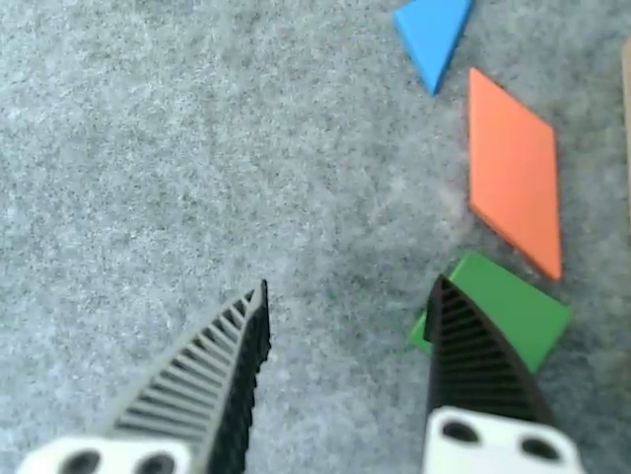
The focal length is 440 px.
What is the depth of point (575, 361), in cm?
13.9
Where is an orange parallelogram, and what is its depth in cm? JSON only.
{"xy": [514, 188], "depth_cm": 14.3}
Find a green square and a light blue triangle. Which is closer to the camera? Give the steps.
Green square: at (533, 320), depth ~ 13.5 cm
Light blue triangle: at (430, 25), depth ~ 15.9 cm
Compare the depths: 13.5 < 15.9
Answer: green square
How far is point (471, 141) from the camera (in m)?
0.148
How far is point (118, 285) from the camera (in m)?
0.178
